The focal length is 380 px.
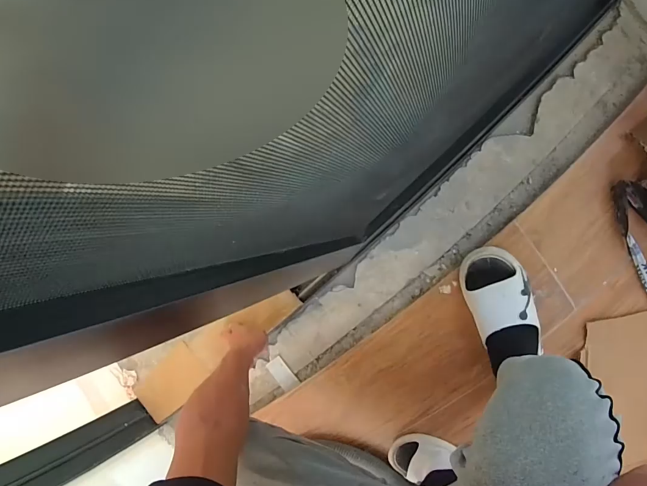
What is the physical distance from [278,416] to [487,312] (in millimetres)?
518

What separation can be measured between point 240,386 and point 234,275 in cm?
30.6

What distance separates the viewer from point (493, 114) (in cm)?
52.9

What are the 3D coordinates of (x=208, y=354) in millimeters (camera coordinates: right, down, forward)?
(-249, 244, 769)

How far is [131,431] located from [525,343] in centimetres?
95.6

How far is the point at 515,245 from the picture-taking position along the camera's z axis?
1.921 feet

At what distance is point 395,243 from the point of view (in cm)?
70.5

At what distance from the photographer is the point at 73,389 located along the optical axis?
40.68 inches

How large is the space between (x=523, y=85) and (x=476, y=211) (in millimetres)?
243

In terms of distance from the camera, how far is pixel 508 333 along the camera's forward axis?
0.544 m

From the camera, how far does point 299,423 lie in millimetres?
765

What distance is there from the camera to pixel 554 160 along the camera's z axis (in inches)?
22.84

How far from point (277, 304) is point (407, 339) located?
0.825ft

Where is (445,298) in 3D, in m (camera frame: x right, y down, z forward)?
(0.216, 0.096, 0.633)

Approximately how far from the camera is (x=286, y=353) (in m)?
0.803

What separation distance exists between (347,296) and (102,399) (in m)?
0.964

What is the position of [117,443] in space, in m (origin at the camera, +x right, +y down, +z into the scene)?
(-0.525, 0.516, 0.757)

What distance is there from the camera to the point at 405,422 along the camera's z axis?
2.232 ft
